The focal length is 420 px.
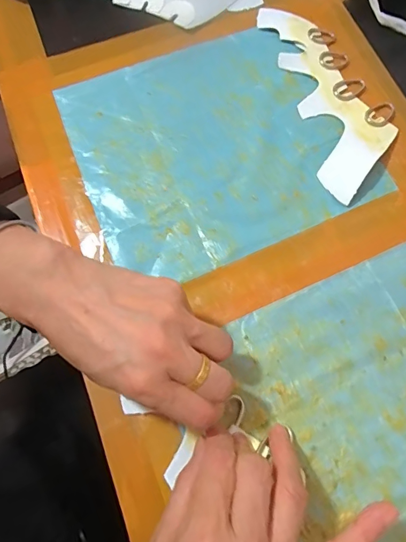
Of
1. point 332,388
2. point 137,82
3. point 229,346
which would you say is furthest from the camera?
point 137,82

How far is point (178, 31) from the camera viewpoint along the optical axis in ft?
1.326

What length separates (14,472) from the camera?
11.57 inches

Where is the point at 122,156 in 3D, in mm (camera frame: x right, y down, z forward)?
(-71, -102, 366)

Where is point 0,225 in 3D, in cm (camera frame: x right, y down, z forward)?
(-12.6, -2.9, 26.6)

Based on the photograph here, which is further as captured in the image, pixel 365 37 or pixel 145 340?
pixel 365 37

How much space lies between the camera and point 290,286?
32.9 cm

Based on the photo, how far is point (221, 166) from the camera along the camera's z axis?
1.194 feet

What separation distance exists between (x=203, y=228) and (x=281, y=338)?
0.107m

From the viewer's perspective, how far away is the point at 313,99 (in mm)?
369

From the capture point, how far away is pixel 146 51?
0.397 metres

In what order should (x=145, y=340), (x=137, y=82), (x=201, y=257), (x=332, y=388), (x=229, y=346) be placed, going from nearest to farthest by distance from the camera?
(x=145, y=340) → (x=229, y=346) → (x=332, y=388) → (x=201, y=257) → (x=137, y=82)

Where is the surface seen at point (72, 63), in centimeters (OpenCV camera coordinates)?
(-12.7, -20.3, 39.5)

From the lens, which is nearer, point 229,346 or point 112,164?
point 229,346

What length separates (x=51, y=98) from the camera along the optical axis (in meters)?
0.383

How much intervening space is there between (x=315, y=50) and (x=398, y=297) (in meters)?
0.246

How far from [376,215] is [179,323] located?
195mm

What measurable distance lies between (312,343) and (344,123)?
197 millimetres

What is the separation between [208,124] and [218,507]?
0.296 meters

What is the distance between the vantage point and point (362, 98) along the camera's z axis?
0.372 m

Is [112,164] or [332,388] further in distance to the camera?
[112,164]

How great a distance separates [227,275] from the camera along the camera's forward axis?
33.0 centimetres

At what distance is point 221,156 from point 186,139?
1.43 inches
